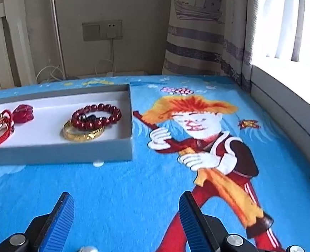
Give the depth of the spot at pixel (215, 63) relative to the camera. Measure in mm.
666 mm
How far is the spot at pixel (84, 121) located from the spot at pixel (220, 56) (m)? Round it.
0.53 m
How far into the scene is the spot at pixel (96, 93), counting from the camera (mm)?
382 mm
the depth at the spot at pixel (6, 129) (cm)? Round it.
30 cm
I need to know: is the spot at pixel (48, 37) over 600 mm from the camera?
yep
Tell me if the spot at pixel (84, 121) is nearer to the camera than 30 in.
yep
